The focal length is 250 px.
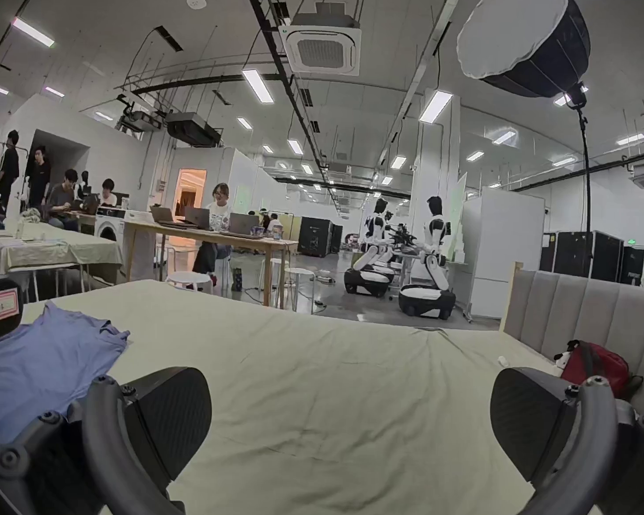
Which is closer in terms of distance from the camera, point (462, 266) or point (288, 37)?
point (288, 37)

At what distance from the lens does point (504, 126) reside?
18.170 feet

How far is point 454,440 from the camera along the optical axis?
0.38 meters

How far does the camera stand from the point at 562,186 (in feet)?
16.08

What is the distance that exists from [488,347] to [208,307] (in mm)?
1224

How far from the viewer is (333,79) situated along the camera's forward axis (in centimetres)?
560.6

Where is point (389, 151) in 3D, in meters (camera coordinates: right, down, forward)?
(2.248, -3.642, 7.872)

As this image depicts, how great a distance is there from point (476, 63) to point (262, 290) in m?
3.34

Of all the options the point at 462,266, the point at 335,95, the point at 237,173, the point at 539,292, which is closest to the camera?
the point at 539,292

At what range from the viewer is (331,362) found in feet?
2.39

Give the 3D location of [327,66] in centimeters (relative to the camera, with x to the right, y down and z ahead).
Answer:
(-0.2, -269.1, 288.9)

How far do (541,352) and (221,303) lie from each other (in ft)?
4.75

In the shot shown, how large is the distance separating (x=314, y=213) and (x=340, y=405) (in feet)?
28.25

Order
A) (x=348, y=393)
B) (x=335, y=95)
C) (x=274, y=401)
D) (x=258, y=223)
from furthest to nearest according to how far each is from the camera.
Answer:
(x=335, y=95)
(x=258, y=223)
(x=348, y=393)
(x=274, y=401)

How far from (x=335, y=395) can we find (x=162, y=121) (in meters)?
8.21

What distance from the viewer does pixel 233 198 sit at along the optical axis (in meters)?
7.13

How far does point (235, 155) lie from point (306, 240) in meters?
3.59

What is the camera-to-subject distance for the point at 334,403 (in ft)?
1.70

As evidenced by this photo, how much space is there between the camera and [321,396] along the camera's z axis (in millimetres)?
545

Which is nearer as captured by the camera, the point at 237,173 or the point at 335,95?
the point at 335,95

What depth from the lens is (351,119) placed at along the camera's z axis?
7.39 meters

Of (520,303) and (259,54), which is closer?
(520,303)

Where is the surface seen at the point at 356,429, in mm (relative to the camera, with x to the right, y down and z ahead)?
(59, 350, 434)
